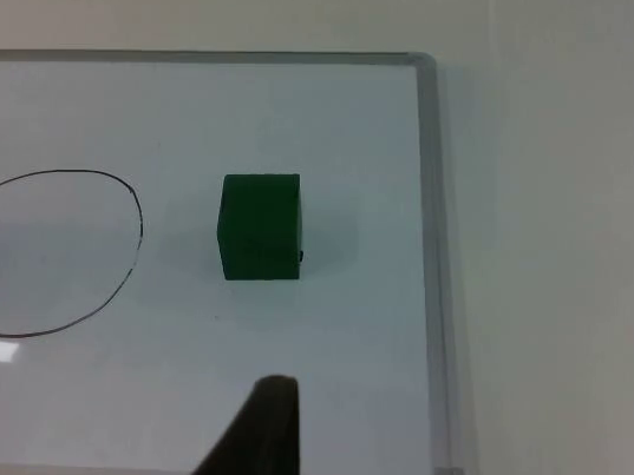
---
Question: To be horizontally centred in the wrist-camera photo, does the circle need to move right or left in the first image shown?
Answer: Right

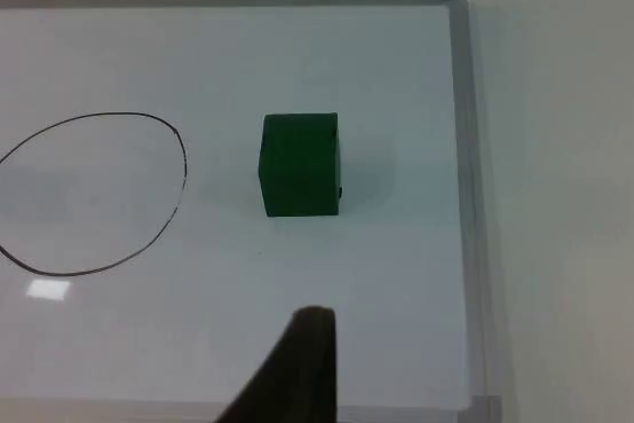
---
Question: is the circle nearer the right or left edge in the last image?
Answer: Left

